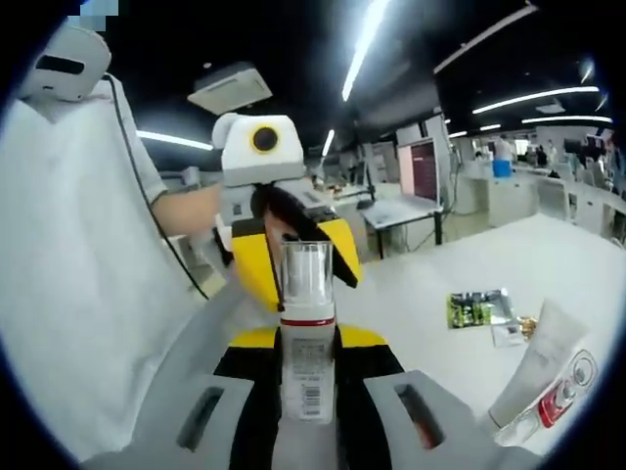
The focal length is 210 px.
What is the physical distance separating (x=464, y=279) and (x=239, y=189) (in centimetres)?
53.8

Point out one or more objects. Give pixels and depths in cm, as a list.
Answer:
- white tabletop (460, 357): 22.3 cm

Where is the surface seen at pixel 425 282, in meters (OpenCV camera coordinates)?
(0.299, 0.118, 0.463)

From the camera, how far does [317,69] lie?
2092 millimetres

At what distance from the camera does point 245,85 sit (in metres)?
2.118

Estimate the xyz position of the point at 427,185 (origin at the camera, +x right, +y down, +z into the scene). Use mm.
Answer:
(427, -182, 644)

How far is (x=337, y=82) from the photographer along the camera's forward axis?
97.42 inches

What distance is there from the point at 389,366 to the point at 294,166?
176 mm

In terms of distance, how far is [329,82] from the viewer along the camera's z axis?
2.464 metres

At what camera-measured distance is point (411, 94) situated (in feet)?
1.554

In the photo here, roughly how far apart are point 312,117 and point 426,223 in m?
3.205

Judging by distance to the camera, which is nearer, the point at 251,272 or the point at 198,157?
the point at 251,272

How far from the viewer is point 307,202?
6.41 inches

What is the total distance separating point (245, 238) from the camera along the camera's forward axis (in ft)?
0.385

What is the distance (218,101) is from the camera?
7.670ft

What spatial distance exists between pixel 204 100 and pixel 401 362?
326.2 centimetres

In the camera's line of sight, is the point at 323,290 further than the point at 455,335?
No

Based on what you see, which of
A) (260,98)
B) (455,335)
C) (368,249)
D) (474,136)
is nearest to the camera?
(455,335)
